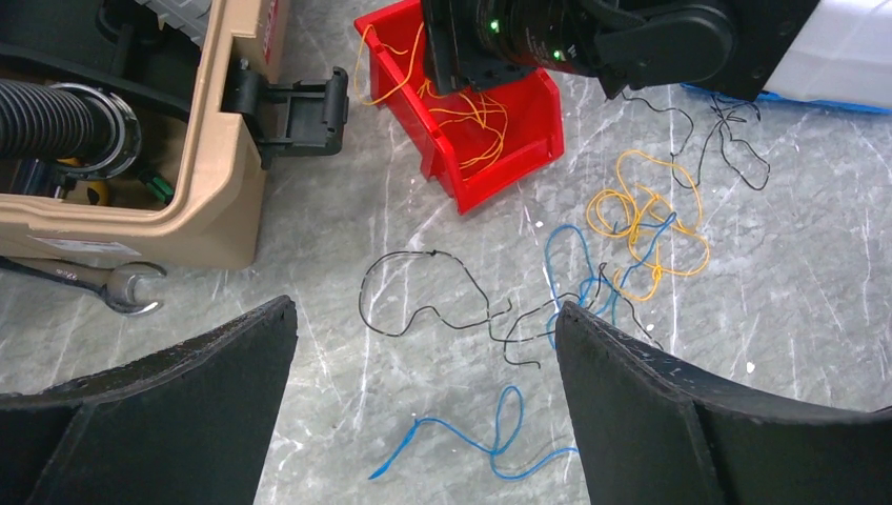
in the picture, is the red bin @ column 394, row 21 down or up relative to the wrench @ column 109, row 283?
Answer: up
which way should the gripper go, right or left, to line up with the red bin @ column 394, row 21?
Answer: left
To bring the red bin @ column 394, row 21 to the wrench @ column 109, row 283, is the motion to the right or to the left in the image?
Answer: left
